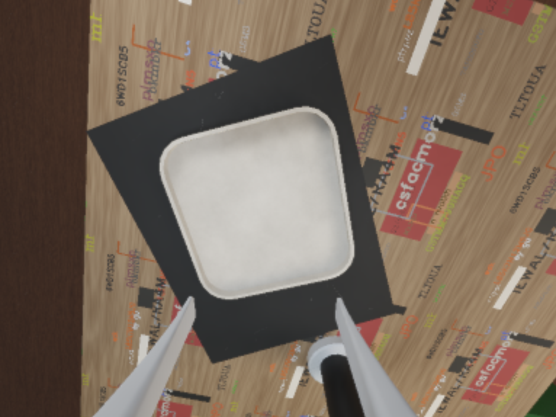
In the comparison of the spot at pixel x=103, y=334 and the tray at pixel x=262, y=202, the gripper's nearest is the tray.
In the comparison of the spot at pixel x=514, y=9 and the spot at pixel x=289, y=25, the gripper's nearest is the spot at pixel x=289, y=25.
